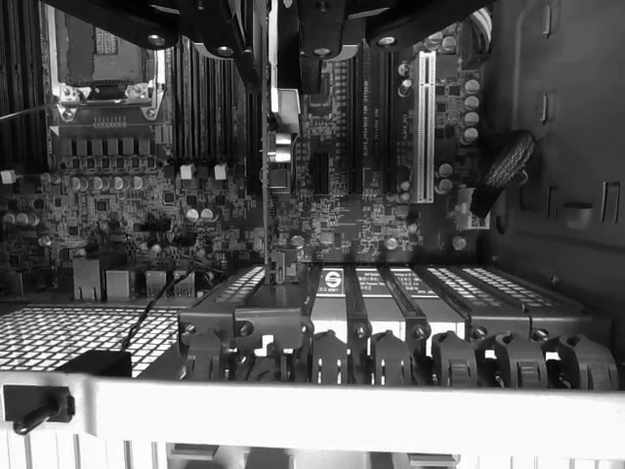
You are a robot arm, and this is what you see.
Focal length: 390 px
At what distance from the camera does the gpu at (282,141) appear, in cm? 13.5 centimetres
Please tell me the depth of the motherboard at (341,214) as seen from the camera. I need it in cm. 24.2 centimetres
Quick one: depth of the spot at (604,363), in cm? 11.5 centimetres
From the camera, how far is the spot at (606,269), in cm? 13.3 centimetres
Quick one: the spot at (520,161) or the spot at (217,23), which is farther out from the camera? the spot at (520,161)
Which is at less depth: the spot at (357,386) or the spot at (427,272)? the spot at (357,386)
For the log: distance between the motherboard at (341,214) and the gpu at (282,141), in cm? 11.3 centimetres
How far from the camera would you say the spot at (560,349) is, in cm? 12.5 centimetres
